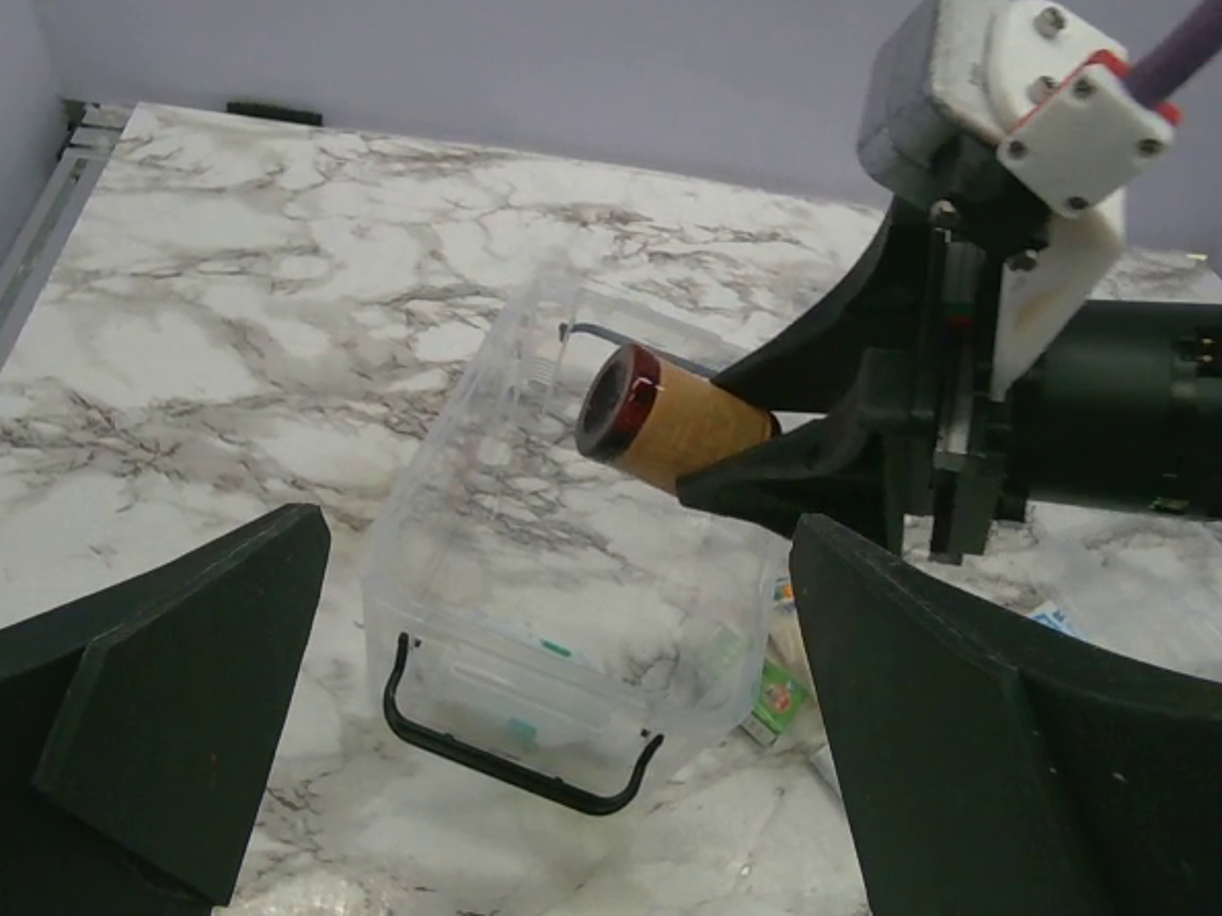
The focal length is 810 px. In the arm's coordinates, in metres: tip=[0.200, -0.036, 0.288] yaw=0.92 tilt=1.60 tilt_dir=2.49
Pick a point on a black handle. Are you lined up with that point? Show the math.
Black handle: at (452, 750)
Spot straight below the gripper: (433, 882)
Gap right in the picture: about 0.001 m
Gap up in the picture: about 0.053 m
Picture right, in the arm's axes = (cos(yaw), sin(yaw)) = (cos(0.92), sin(0.92)) = (0.606, 0.796)
Picture up, in the arm's axes = (-sin(yaw), cos(yaw)) = (-0.796, 0.606)
Move = gap right * picture right + gap up * picture up = 0.001 * (0.606, 0.796) + 0.053 * (-0.796, 0.606) = (-0.042, 0.033) m
Target = tip + move = (0.200, -0.036) + (-0.042, 0.033) = (0.158, -0.003) m
Length of the move = sqrt((-0.042)^2 + 0.033^2) = 0.053 m
Lined up (within 0.02 m)? 0.053 >= 0.02, so no
